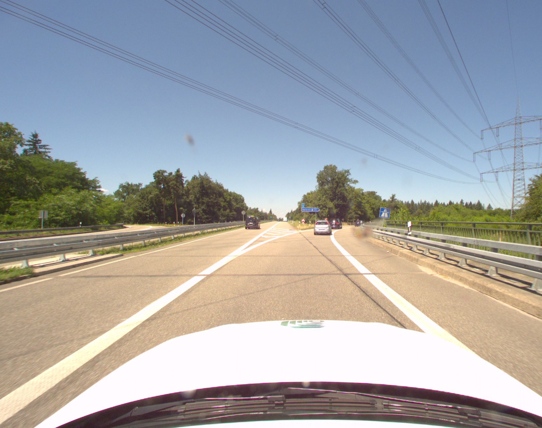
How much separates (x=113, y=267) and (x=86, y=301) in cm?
416

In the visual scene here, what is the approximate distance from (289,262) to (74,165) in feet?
226

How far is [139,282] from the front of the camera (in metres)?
7.05

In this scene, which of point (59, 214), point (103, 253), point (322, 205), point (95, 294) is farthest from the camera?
point (322, 205)

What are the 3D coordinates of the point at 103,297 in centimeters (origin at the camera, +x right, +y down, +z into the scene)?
(-323, 163, 564)

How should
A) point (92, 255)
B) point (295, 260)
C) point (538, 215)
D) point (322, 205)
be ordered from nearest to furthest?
point (295, 260)
point (92, 255)
point (538, 215)
point (322, 205)

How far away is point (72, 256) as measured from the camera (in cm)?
1128

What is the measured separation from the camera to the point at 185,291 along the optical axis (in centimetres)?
603

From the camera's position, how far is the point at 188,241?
18.9 meters

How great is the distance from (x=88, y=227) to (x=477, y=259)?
47196 mm

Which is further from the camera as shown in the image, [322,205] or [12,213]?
[322,205]

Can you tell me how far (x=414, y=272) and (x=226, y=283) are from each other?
5.12m

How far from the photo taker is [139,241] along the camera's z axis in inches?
569

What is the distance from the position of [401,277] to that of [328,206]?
60118 mm

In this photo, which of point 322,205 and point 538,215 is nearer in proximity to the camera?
point 538,215

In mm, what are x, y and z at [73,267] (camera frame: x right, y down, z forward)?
(-6176, 1682, 9236)

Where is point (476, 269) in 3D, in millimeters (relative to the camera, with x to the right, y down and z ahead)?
(5382, 1429, 6454)

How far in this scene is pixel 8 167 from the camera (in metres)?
39.2

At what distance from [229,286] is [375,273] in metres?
4.03

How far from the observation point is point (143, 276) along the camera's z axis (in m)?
7.67

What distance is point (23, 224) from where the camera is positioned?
37.2 meters

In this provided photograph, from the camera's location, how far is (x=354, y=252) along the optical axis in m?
12.2

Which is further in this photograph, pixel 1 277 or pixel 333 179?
pixel 333 179
